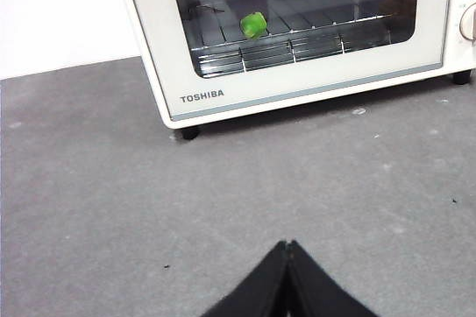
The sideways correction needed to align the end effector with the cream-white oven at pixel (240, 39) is 4.5 centimetres left.
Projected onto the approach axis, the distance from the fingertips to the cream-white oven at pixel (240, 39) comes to 28.9 centimetres.
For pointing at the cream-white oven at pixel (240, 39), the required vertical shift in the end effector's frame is up.
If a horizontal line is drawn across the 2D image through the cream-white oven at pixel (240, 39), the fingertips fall below it.
